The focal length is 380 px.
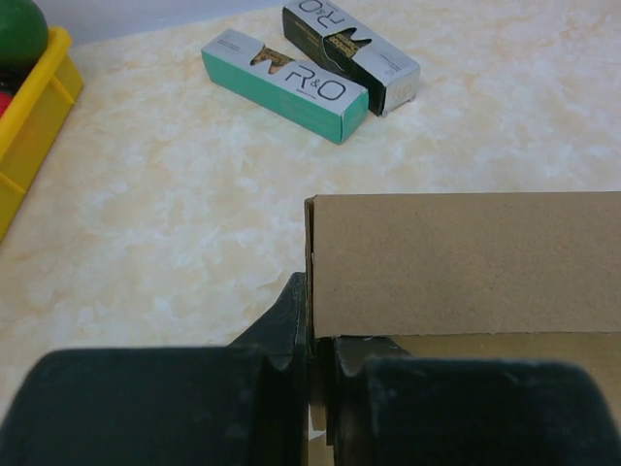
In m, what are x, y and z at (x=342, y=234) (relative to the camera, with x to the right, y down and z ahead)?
(0.007, 0.000, 0.105)

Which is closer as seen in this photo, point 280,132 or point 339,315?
point 339,315

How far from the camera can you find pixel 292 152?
384 millimetres

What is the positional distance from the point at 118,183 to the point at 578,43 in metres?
0.541

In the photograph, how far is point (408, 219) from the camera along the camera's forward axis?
0.106 m

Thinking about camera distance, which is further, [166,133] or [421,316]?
[166,133]

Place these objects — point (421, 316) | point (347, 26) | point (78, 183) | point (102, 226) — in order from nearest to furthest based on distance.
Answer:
point (421, 316), point (102, 226), point (78, 183), point (347, 26)

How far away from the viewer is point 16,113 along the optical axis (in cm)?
34.7

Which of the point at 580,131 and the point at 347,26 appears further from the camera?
the point at 347,26

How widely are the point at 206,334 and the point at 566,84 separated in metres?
0.449

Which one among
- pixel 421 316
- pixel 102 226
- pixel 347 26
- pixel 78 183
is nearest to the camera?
pixel 421 316

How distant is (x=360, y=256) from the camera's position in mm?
100

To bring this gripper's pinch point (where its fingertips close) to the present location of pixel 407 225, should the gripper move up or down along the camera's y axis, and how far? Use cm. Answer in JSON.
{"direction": "up", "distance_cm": 2.1}

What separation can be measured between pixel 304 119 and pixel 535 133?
0.234 m

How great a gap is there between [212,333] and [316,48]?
1.076ft

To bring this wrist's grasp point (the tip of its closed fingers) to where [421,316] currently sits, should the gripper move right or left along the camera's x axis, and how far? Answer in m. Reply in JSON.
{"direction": "right", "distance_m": 0.024}

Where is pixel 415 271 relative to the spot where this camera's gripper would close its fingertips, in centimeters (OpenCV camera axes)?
(2.4, -1.0, -5.3)

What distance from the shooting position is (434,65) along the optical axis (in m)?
0.437

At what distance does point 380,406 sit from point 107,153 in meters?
0.442

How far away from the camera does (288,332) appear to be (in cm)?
8.8

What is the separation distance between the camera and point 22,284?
0.329 m

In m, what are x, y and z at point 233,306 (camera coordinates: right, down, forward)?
(-0.067, 0.059, 0.309)

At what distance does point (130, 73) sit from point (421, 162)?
1.203 feet

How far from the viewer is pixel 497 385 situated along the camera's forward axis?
0.032m

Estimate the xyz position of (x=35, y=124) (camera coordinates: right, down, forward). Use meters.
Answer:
(-0.280, -0.109, 0.375)

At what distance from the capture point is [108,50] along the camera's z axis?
487 mm

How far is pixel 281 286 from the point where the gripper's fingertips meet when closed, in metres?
0.170
